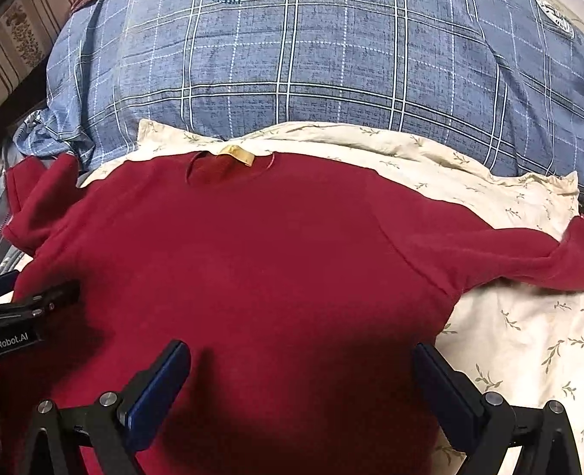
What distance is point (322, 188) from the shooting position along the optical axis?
0.233 meters

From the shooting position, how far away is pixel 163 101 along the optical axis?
347mm

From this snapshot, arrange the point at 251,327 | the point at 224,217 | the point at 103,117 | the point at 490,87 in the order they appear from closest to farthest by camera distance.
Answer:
the point at 251,327 < the point at 224,217 < the point at 490,87 < the point at 103,117

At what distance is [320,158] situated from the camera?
290 mm

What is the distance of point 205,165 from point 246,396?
24.2cm

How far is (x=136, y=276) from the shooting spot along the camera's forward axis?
15.9 cm

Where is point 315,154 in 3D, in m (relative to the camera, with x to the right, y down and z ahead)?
(0.028, -0.102, 0.313)

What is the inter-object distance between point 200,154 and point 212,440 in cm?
30.0

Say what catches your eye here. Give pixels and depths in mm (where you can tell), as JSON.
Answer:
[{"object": "striped cushion", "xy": [1, 43]}, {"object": "big blue plaid pillow", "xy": [315, 57], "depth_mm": 301}]

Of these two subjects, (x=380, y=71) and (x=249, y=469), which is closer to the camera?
(x=249, y=469)

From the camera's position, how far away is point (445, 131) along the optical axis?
30.3cm

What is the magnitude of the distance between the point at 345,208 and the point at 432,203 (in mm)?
94

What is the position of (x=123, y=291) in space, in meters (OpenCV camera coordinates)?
(-0.114, 0.033, 0.150)

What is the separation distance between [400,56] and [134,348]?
42.1 centimetres

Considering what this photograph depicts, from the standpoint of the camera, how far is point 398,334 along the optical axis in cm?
12.4

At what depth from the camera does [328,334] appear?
0.414 ft

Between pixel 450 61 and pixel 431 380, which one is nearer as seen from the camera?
pixel 431 380

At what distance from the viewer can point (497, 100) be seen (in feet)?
0.831
